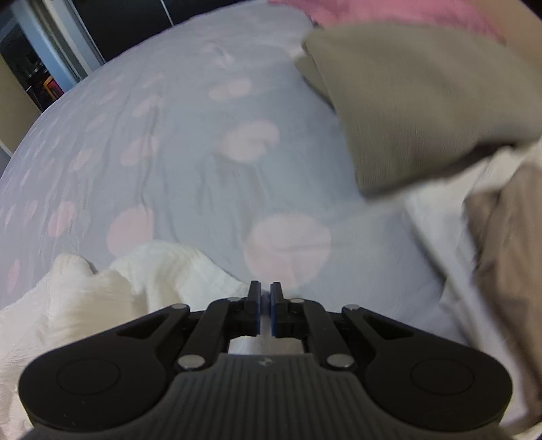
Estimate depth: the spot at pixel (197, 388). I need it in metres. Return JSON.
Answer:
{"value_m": 0.046}
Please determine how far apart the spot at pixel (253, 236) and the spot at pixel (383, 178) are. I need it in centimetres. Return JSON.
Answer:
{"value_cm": 12.1}
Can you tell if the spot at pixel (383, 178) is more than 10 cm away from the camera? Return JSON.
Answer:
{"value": true}
